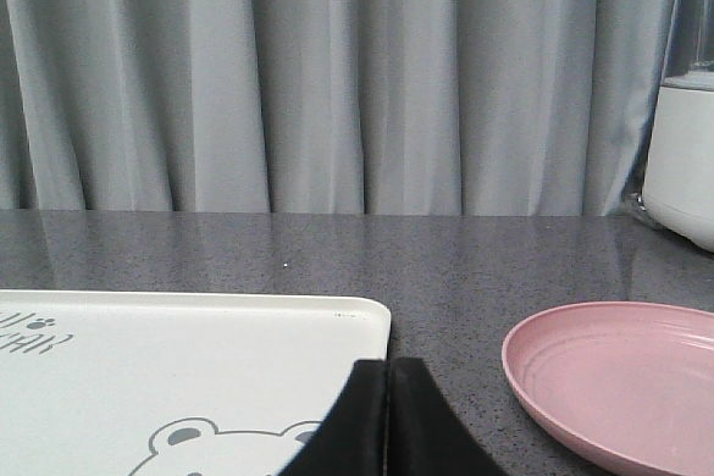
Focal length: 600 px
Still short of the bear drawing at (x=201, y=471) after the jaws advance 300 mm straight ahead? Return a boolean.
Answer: False
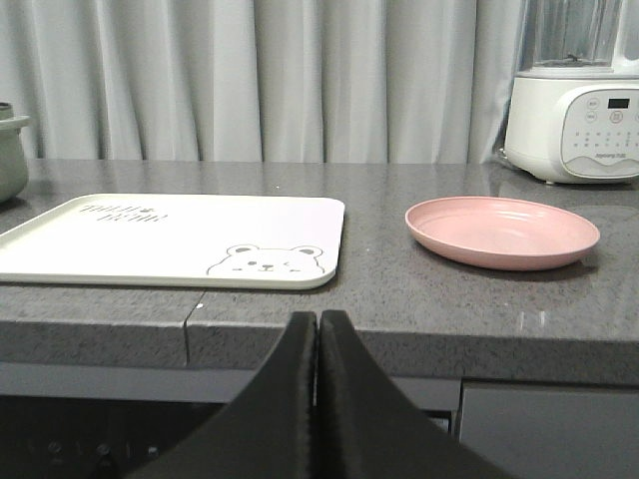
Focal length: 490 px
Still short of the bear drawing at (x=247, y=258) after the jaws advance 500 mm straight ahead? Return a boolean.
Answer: False
